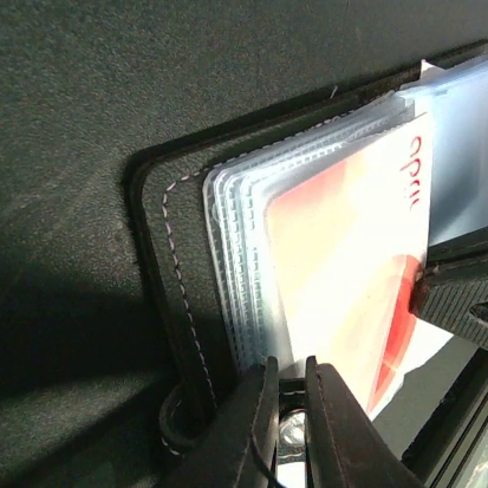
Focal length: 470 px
How much do I need to move up or down, in my own frame, to center the gripper on the black card holder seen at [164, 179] (millimeters)? Digits only. Count down as positive.

-47

Tell me whether the hand should shift up or down, as the wrist camera sees it, to point at the red-marked card.

up

Is the gripper currently to the right of the red-marked card, so that it must move left? (yes/no)

No.

Is the red-marked card still farther away than 30 millimetres along the line the tool tip is pointing? (yes/no)

No.

Check: the black card holder lies to the left of the end effector? (yes/no)

Yes.

